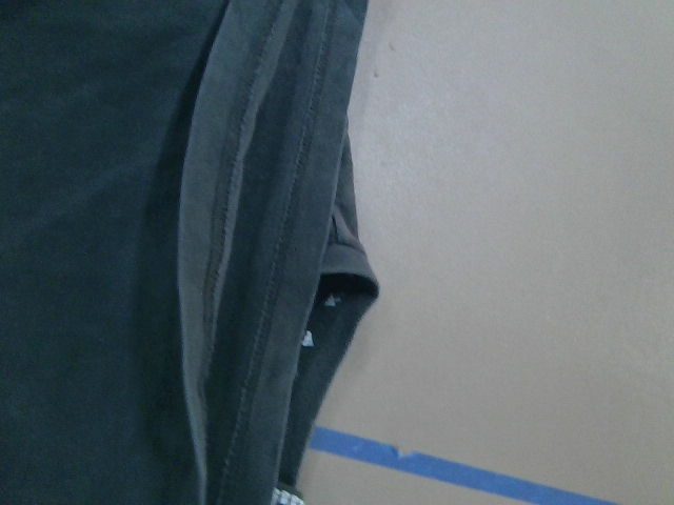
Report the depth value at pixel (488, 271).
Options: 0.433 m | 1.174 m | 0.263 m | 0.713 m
0.263 m
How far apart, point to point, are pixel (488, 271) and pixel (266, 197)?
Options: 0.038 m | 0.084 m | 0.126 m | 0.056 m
0.126 m
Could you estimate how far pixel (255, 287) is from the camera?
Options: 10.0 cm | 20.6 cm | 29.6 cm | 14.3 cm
20.6 cm
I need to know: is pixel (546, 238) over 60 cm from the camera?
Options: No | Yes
No
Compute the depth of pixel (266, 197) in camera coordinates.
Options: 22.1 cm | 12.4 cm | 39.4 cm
22.1 cm
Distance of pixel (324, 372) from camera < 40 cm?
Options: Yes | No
Yes
